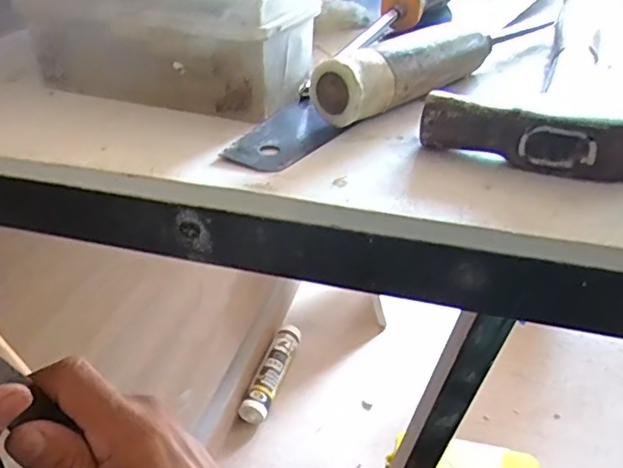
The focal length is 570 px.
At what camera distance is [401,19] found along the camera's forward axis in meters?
0.354

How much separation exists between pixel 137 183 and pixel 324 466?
87.5cm

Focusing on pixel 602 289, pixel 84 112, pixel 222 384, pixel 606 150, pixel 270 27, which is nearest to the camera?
pixel 602 289

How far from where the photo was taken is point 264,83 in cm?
23.4

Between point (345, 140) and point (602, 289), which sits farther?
point (345, 140)

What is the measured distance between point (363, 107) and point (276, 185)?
0.055m

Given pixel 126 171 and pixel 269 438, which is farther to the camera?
pixel 269 438

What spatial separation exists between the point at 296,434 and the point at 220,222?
0.895 meters

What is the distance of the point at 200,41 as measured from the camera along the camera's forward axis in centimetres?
23.1

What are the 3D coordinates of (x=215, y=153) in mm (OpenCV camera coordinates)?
(-36, -30, 213)

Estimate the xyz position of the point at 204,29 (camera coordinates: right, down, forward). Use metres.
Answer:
(-0.042, -0.081, 0.227)

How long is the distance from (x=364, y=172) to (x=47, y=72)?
0.546 ft

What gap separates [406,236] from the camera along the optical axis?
181 mm

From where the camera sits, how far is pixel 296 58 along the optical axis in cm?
25.7

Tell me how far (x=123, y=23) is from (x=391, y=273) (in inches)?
6.02

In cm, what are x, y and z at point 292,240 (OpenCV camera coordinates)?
(-0.6, 0.2, 19.5)

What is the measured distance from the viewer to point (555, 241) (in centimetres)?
16.9

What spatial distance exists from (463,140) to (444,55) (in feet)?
0.210

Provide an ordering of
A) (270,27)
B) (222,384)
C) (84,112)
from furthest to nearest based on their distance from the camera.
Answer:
(222,384) → (84,112) → (270,27)

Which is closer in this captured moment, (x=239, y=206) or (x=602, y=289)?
(x=602, y=289)

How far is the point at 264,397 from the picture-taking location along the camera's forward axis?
103.1 cm

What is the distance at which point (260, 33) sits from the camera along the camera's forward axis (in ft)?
0.721

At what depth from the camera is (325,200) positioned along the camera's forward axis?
18.9cm
